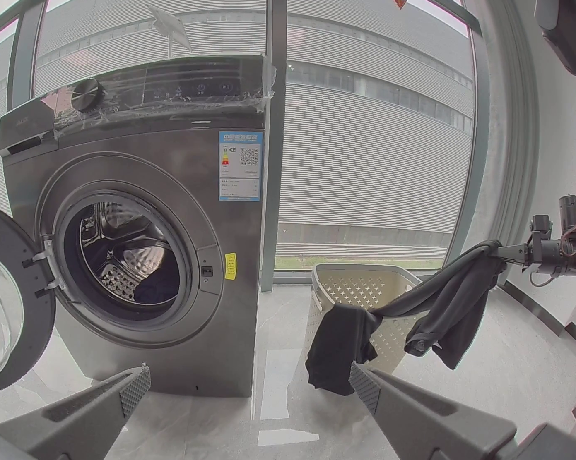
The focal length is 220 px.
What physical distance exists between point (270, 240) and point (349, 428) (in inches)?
33.31

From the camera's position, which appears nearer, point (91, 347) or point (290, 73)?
point (91, 347)

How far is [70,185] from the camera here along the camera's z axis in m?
0.277

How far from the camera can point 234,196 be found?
34.2 cm

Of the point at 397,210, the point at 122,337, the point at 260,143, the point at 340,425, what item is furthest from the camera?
the point at 397,210

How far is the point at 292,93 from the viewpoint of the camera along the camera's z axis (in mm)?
1011

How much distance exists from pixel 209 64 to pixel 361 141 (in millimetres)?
1059

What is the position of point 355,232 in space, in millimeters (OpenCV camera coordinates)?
(418, 11, 1334)

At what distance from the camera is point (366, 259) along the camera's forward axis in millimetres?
1416

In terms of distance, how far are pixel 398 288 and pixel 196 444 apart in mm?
845

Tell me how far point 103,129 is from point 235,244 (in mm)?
305

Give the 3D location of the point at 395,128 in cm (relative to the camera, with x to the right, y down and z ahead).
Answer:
(63.8, -59.7, 118.3)

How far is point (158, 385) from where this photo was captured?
45.6cm

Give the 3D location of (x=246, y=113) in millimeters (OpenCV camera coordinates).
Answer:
(-57, -178, 306)

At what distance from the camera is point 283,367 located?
68.2 cm

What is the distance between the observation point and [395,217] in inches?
53.83

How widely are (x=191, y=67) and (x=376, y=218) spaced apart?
1280 millimetres

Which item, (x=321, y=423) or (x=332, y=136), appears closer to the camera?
(x=321, y=423)

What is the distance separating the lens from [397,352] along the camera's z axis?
0.612 metres

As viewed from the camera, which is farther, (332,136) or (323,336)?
(332,136)

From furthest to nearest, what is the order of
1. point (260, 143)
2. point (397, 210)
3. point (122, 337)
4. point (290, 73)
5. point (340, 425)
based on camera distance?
point (397, 210)
point (290, 73)
point (340, 425)
point (122, 337)
point (260, 143)

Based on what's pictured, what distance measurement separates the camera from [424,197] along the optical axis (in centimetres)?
137.2

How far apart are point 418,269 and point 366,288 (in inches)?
41.36
